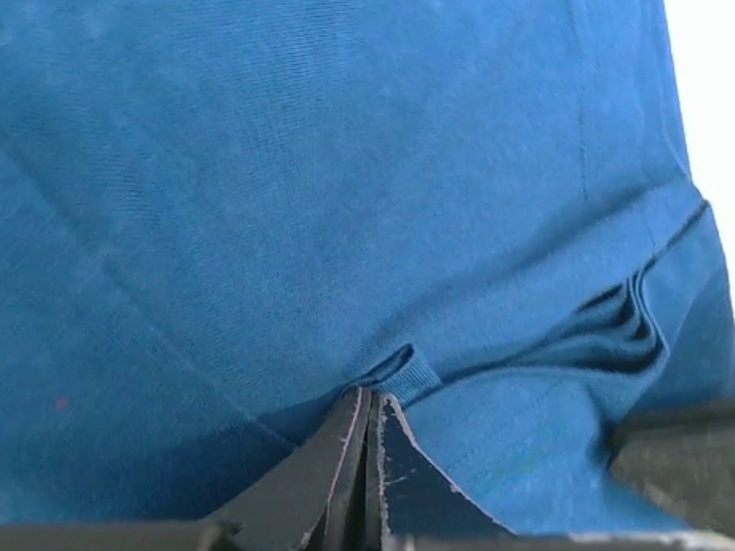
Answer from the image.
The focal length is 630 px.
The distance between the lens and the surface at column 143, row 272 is 118mm.
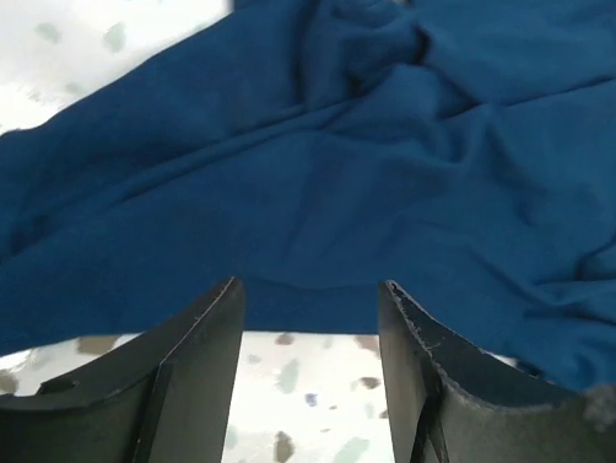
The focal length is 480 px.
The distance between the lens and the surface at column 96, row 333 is 249mm.
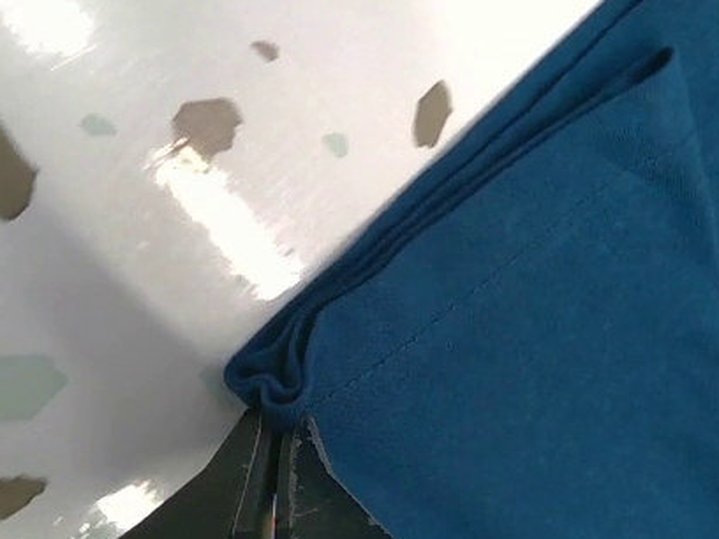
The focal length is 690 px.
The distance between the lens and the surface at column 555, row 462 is 185mm.
